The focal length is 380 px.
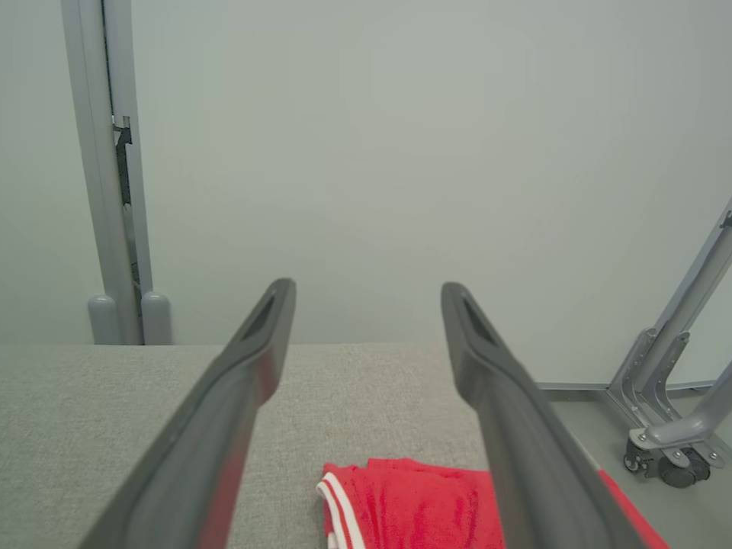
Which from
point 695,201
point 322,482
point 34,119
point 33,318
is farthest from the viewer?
point 695,201

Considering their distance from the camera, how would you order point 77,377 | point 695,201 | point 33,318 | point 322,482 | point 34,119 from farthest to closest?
point 695,201 > point 33,318 > point 34,119 > point 77,377 > point 322,482

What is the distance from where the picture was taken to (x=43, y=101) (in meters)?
0.425

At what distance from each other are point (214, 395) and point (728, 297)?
42.67 inches

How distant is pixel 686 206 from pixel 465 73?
1.725 ft

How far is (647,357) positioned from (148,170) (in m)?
1.065

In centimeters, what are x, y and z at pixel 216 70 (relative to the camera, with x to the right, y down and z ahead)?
(-18.4, -25.2, 45.4)

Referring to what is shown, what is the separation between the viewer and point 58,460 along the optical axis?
22.0 cm

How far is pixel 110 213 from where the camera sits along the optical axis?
0.503 meters

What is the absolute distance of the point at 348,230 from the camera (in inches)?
23.05

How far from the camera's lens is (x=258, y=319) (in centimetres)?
9.0

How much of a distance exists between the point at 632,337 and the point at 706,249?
238mm

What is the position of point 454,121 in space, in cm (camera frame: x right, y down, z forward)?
(12.8, -22.3, 53.5)

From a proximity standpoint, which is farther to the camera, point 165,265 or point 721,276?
point 721,276

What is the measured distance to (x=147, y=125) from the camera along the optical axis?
0.468m

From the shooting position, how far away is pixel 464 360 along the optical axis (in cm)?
8.3

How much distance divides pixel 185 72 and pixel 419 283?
0.457m

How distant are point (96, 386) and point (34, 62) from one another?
15.29 inches

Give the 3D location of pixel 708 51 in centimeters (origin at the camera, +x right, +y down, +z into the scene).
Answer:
(54.3, -35.3, 54.7)

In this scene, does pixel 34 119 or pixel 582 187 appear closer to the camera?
pixel 34 119

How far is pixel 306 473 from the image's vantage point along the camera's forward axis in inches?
9.48

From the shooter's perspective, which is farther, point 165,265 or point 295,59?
point 165,265

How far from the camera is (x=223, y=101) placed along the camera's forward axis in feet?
1.544
